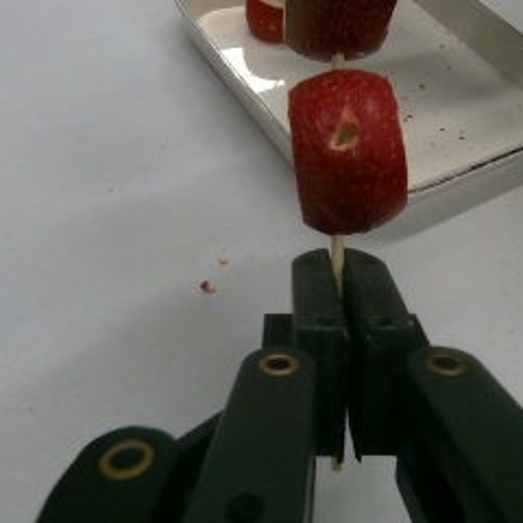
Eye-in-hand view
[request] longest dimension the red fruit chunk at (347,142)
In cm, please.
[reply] roughly 2.8 centimetres
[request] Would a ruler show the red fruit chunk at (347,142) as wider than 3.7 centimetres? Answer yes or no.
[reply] no
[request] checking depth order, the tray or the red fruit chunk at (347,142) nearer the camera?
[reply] the red fruit chunk
